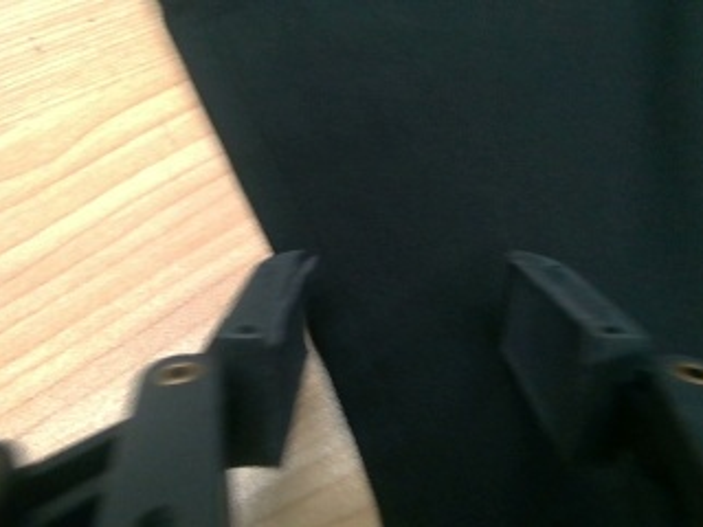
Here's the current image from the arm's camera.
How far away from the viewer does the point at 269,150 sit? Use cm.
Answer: Around 13 cm
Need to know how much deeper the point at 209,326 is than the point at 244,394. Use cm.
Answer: Around 5 cm
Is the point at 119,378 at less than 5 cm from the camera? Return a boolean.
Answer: False
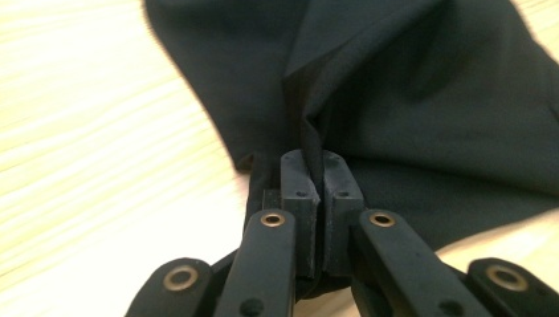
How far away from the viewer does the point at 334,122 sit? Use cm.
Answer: Around 13 cm
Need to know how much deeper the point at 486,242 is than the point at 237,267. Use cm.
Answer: Around 6 cm
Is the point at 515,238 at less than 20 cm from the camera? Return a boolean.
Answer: True
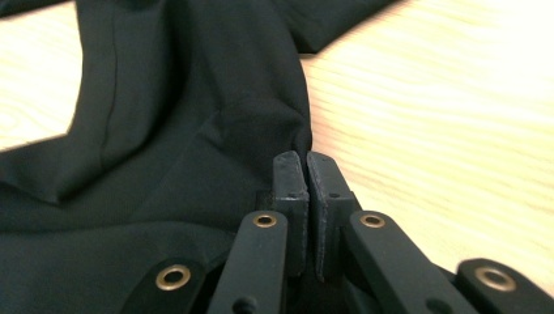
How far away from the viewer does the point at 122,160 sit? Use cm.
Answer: Around 17 cm
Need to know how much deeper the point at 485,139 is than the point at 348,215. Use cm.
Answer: Around 7 cm
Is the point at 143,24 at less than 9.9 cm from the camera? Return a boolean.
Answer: False
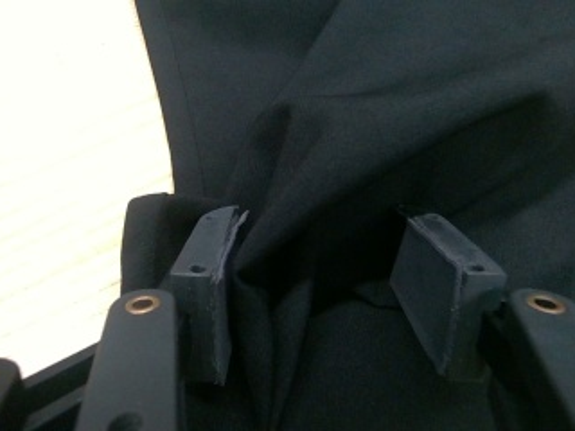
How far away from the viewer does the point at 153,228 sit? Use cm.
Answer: Around 9 cm
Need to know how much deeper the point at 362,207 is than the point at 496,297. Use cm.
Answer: Around 3 cm
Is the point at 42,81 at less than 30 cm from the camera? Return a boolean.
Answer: True
